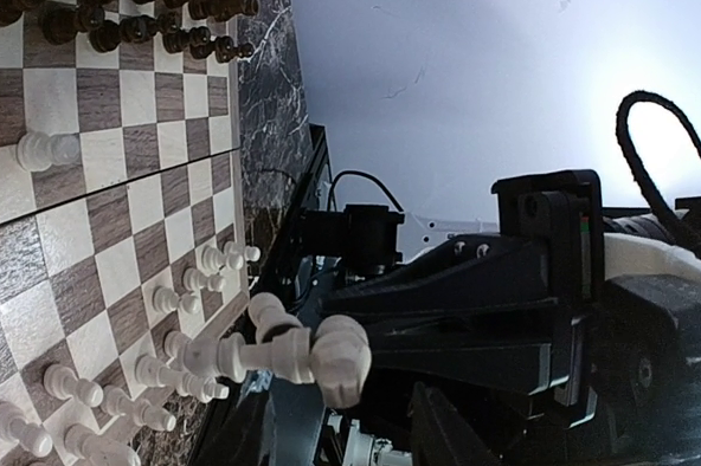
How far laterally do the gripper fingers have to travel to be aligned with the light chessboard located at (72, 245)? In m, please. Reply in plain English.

Something like 0.12 meters left.

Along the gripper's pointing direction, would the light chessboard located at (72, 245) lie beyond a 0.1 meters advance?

no

